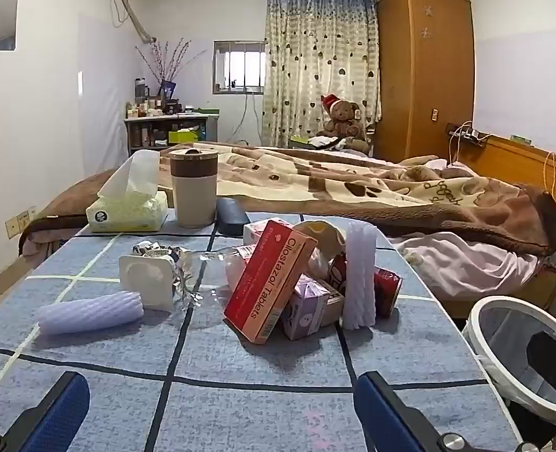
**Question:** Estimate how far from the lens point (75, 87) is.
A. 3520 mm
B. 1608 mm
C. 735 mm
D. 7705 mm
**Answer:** B

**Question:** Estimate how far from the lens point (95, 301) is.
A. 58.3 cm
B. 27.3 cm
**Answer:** B

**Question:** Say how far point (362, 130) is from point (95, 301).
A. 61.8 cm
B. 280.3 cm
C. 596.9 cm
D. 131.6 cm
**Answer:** B

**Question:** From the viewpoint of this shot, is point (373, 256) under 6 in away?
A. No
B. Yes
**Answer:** A

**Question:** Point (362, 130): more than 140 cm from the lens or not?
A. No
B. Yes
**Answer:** B

